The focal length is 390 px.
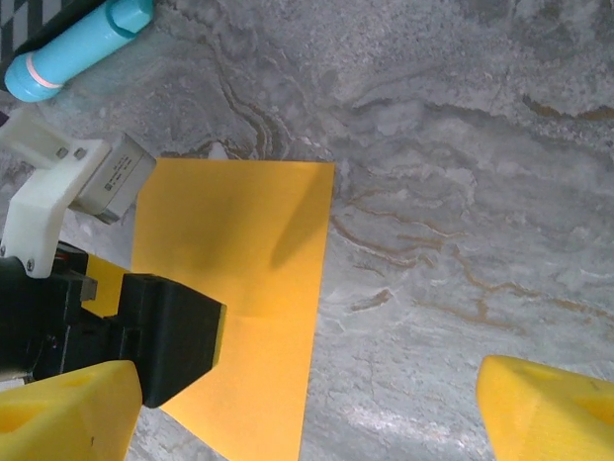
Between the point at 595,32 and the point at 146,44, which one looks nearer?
the point at 595,32

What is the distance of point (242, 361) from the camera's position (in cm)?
25.0

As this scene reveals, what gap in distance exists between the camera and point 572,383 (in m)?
0.07

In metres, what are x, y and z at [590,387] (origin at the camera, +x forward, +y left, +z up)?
(0.073, -0.054, -0.030)

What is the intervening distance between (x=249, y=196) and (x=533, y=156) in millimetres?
160

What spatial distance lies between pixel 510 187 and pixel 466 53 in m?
0.06

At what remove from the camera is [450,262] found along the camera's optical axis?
0.17 meters

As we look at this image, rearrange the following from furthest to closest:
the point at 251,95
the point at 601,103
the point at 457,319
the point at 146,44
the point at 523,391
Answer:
the point at 146,44
the point at 251,95
the point at 457,319
the point at 601,103
the point at 523,391

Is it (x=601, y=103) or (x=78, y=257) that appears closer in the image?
(x=601, y=103)

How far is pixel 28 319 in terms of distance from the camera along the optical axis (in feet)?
0.53

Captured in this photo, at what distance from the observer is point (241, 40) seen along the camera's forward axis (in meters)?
0.26

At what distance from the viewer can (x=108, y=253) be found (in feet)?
1.17

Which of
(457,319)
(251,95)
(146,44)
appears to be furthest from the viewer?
(146,44)

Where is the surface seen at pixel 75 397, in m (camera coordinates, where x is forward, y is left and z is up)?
(0.071, 0.043, -0.031)

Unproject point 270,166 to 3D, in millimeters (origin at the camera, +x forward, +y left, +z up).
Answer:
(240, 23, 40)

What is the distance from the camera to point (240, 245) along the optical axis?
253 millimetres

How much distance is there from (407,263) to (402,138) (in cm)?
6.1

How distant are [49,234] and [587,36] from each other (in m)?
0.23

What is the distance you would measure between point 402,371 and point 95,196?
0.17m

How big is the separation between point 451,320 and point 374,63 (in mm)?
133

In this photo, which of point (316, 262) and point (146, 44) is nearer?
point (316, 262)

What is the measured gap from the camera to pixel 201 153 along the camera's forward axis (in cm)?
28.0

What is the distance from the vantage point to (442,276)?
0.18m
